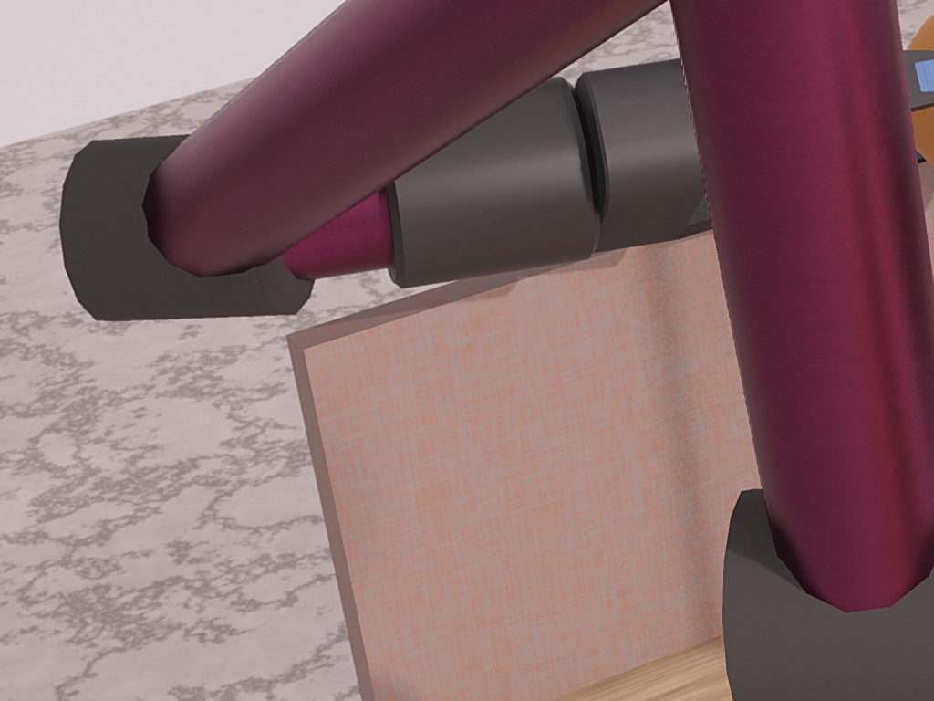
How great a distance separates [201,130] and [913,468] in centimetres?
30.4

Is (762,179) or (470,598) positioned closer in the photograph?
(762,179)

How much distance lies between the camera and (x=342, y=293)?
3.871 metres

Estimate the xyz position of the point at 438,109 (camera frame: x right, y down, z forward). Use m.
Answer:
(-0.008, -0.068, 0.677)

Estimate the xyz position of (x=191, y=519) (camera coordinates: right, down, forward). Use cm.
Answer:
(-36.4, 22.3, 318.8)

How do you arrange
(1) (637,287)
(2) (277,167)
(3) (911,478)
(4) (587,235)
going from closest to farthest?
(3) (911,478) → (2) (277,167) → (4) (587,235) → (1) (637,287)

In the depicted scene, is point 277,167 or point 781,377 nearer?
point 781,377

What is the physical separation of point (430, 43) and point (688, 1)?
112 millimetres

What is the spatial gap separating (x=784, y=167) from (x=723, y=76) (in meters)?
0.027

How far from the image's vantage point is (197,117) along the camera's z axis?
494.1 centimetres

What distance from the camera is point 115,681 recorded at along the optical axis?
2819 mm

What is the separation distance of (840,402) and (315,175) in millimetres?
211

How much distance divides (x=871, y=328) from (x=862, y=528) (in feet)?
0.201

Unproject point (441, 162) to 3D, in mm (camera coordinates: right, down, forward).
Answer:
(-9, -67, 869)

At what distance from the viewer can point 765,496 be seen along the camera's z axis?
25.42 inches

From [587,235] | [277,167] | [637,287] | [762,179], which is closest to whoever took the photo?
[762,179]

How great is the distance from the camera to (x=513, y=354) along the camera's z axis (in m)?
0.973

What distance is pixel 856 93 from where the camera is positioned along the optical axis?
0.560m

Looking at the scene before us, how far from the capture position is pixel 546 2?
60.3 cm

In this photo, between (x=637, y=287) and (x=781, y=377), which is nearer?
(x=781, y=377)

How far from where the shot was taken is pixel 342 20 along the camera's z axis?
0.699 meters

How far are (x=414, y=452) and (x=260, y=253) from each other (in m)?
0.165

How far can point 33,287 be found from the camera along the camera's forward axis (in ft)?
13.576
